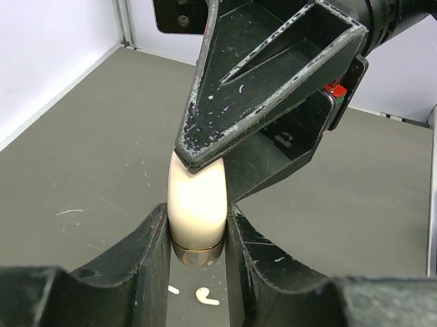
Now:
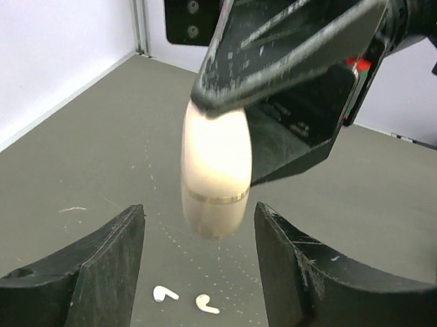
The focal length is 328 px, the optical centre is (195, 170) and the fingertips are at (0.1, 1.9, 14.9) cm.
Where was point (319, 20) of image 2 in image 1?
[300, 40]
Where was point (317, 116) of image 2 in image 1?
[300, 128]
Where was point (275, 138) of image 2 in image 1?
[259, 152]
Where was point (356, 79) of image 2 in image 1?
[332, 105]
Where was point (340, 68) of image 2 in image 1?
[319, 93]
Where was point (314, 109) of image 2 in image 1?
[297, 122]
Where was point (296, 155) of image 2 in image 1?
[278, 169]
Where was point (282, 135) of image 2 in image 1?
[266, 149]
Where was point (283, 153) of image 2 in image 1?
[266, 169]
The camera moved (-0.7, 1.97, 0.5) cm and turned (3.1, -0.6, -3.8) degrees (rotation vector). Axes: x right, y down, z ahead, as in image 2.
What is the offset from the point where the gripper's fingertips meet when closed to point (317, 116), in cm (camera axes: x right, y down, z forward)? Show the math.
Match in image 1: (300, 128)
Lens distortion: small
Corrected for the turn = (300, 128) rotated by (-3.1, 0.6, 3.8) degrees = (305, 153)
Disparity in y = 153 − 116 = 37 px
Pixels from centre = 153 − 170 = -17 px
Depth = (focal length × move down − pixels from centre × move ahead) / disparity = (328 × 1.97 − (-17) × 0.5) / 37 = (646.16 − (-8.5)) / 37 = 654.66 / 37 = 17.7 cm
Right of the camera = (x − centre x) × depth / focal length = (317 − 195) × 17.7 / 328 = 6.6 cm
Down from the camera = (y − centre y) × depth / focal length = (116 − 170) × 17.7 / 328 = -2.9 cm
From the fingertips = (right, down, depth) − fingertips = (6.6, -2.9, 17.7) − (0.1, 1.9, 14.9) = (6.5, -4.8, 2.8) cm
Is that point where the fingertips would close? no
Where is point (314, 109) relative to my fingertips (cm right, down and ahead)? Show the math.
Match in image 1: (297, 122)
Lens distortion: small
Corrected for the turn = (297, 122) rotated by (-3.1, 0.6, 3.8) degrees = (303, 147)
Disparity in y = 147 − 109 = 38 px
Pixels from centre = 147 − 170 = -23 px
Depth = (focal length × move down − pixels from centre × move ahead) / disparity = (328 × 1.97 − (-23) × 0.5) / 38 = (646.16 − (-11.5)) / 38 = 657.66 / 38 = 17.3 cm
Right of the camera = (x − centre x) × depth / focal length = (314 − 195) × 17.3 / 328 = 6.3 cm
Down from the camera = (y − centre y) × depth / focal length = (109 − 170) × 17.3 / 328 = -3.2 cm
From the fingertips = (right, down, depth) − fingertips = (6.3, -3.2, 17.3) − (0.1, 1.9, 14.9) = (6.2, -5.1, 2.4) cm
Is that point where the fingertips would close? no
